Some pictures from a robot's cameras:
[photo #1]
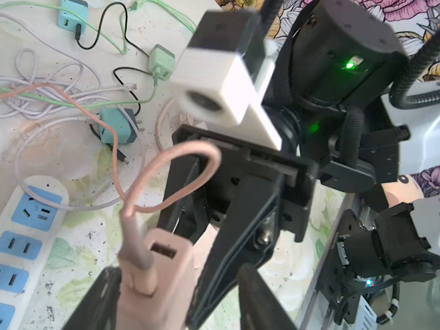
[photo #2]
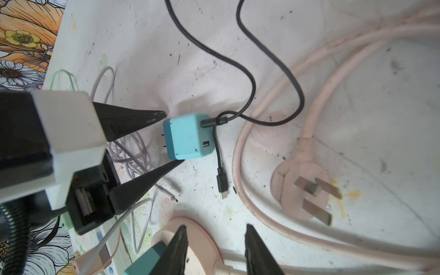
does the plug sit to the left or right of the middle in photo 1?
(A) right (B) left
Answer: B
